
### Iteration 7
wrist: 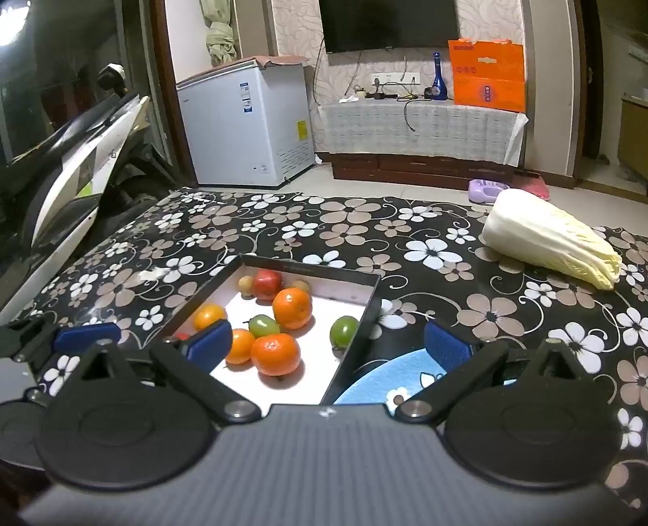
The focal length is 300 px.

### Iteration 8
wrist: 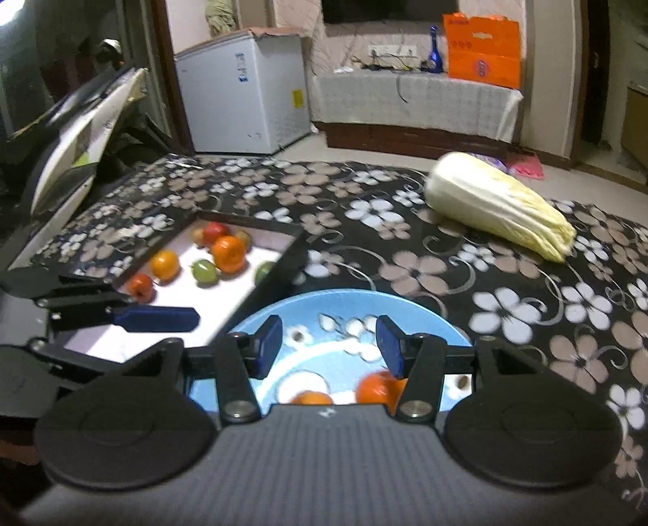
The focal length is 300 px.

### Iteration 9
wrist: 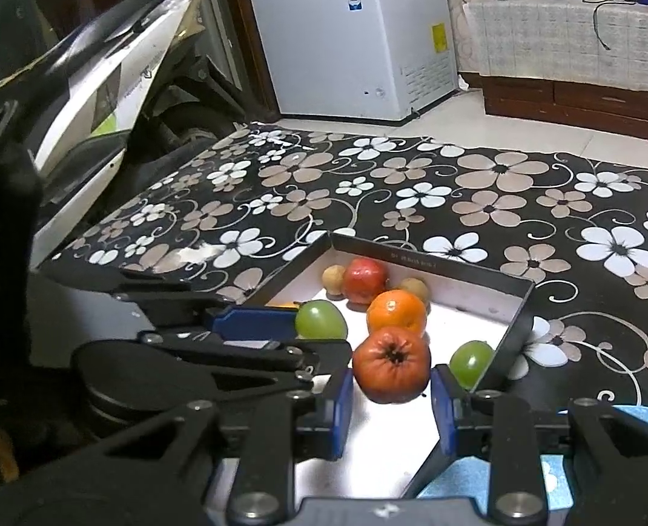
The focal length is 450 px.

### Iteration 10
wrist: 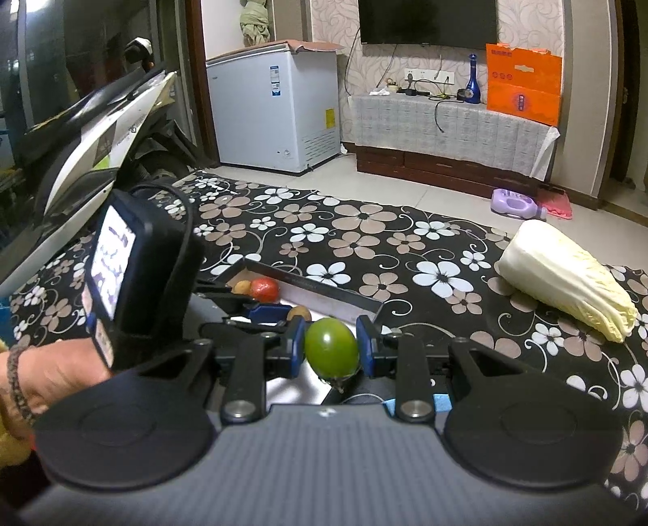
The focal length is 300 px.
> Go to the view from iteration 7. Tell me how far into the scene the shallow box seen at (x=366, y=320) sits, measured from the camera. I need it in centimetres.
24.9 cm
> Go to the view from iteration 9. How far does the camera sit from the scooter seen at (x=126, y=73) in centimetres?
102.9 cm
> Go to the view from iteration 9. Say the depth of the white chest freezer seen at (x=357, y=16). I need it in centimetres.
165.5 cm
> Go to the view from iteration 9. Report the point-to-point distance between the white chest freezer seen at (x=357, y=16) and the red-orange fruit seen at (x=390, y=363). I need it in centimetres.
184.9 cm
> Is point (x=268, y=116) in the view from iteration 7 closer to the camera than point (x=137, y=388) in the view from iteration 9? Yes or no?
No
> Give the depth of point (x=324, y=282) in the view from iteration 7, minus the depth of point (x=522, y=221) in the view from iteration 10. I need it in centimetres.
-98.2 cm
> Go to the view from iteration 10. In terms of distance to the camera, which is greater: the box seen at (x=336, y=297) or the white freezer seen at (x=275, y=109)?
The white freezer
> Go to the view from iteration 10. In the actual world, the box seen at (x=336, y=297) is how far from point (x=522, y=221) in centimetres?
141.5 cm
